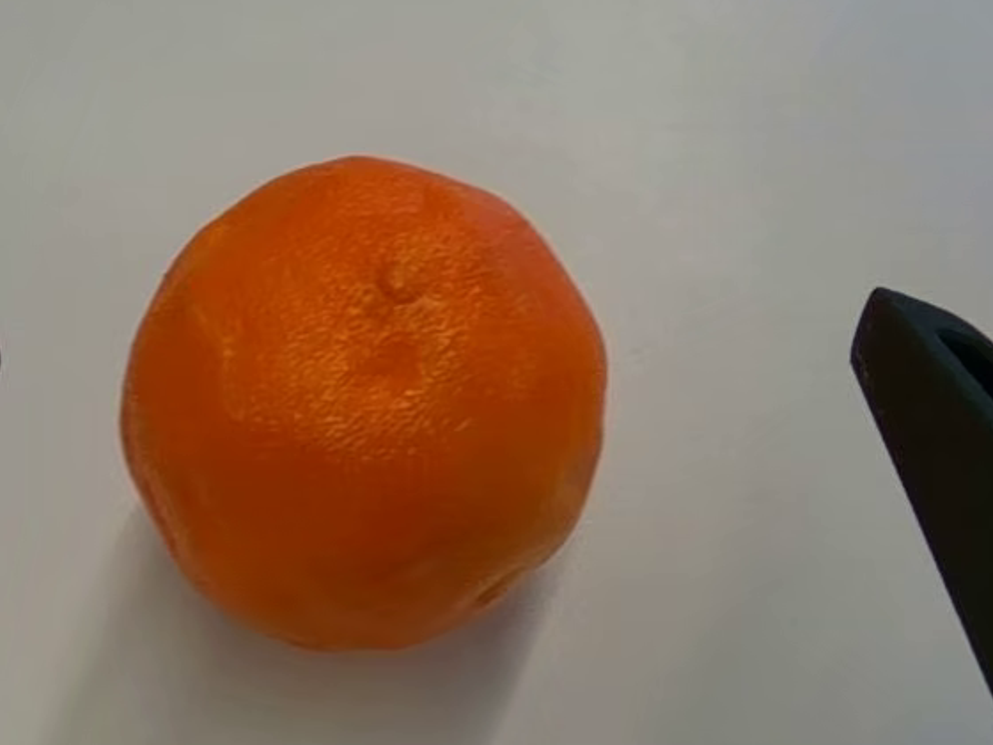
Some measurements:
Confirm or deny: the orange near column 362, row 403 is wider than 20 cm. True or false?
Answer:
false
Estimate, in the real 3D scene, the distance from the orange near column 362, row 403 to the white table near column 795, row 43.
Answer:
Roughly 19.0 cm in a straight line.
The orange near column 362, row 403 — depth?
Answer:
Depth: 14.9 cm.
